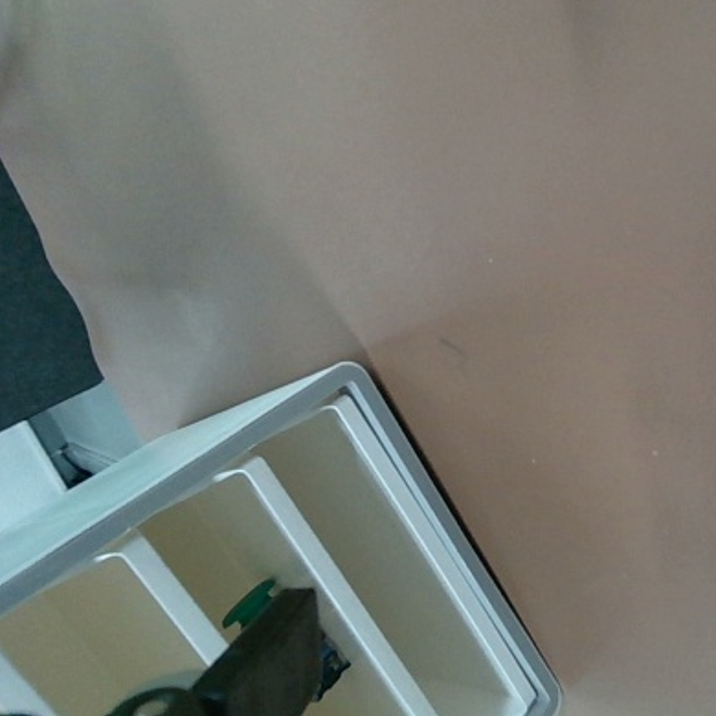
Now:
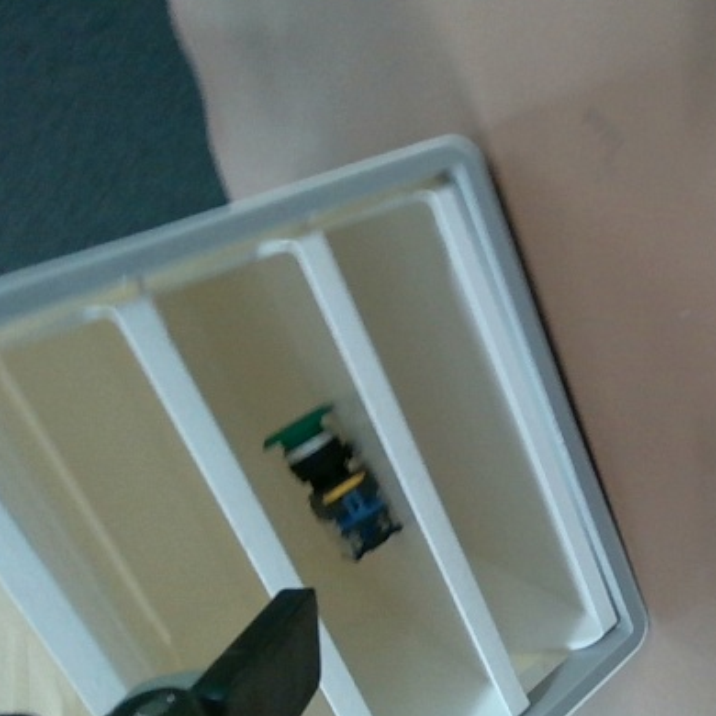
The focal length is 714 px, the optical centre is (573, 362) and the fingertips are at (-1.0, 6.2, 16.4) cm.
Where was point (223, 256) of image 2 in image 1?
[188, 490]
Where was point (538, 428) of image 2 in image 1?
[447, 562]
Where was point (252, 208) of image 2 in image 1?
[205, 450]
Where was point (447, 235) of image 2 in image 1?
[350, 431]
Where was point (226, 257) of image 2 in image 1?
[191, 490]
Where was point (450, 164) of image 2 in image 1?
[345, 382]
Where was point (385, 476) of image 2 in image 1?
[331, 623]
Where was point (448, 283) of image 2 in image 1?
[358, 465]
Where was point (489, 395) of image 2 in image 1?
[402, 542]
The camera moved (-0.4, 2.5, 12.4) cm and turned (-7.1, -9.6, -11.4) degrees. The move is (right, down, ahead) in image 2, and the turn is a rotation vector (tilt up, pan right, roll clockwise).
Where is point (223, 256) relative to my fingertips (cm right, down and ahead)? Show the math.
Match in image 1: (188, 490)
Lens distortion: small
Corrected for the turn = (188, 490) rotated by (7.1, 9.6, 11.4) degrees = (325, 334)
Disparity in x = 325 - 223 = 102 px
Pixels from centre = 325 - 573 = -248 px
Depth = (focal length · move right - pixels from centre · move ahead) / disparity = (714 · (-0.4) - (-248) · 12.4) / 102 = (-285.6 - (-3075.2)) / 102 = 2789.6 / 102 = 27.3 cm
Right of the camera ≈ -13.6 cm
Down from the camera ≈ -4.1 cm
From the fingertips = (right, down, depth) - fingertips = (-13.6, -4.1, 27.3) - (-1.0, 6.2, 16.4) = (-12.6, -10.3, 10.9) cm
If I closed now, would that point be between the fingertips? no
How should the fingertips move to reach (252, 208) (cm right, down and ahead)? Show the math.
Match in image 1: (205, 450)
Lens distortion: small
Corrected for the turn = (205, 450) rotated by (7.1, 9.6, 11.4) degrees = (345, 301)
Disparity in x = 345 - 252 = 93 px
Pixels from centre = 345 - 573 = -228 px
Depth = (focal length · move right - pixels from centre · move ahead) / disparity = (714 · (-0.4) - (-228) · 12.4) / 93 = (-285.6 - (-2827.2)) / 93 = 2541.6 / 93 = 27.3 cm
Right of the camera = (x - centre x) · depth / focal length = (252 - 573) · 27.3 / 714 = -12.3 cm
Down from the camera = (y - centre y) · depth / focal length = (208 - 362) · 27.3 / 714 = -5.9 cm
From the fingertips = (right, down, depth) - fingertips = (-12.3, -5.9, 27.3) - (-1.0, 6.2, 16.4) = (-11.3, -12.1, 10.9) cm
If I closed now, would that point be between the fingertips? no
